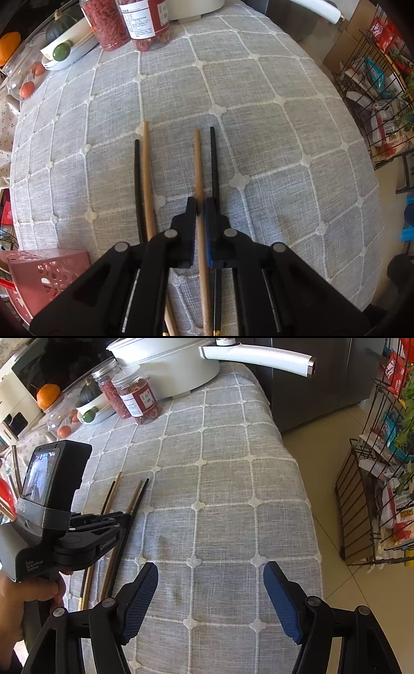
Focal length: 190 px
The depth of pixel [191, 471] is 10 in.
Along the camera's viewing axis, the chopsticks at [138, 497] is 10 in out.
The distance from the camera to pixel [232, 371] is 14 in.
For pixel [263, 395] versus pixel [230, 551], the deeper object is pixel [263, 395].
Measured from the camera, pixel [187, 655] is 6 in away.
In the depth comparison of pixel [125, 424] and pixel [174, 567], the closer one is pixel [174, 567].
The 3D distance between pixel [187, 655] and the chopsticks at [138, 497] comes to 9 in.
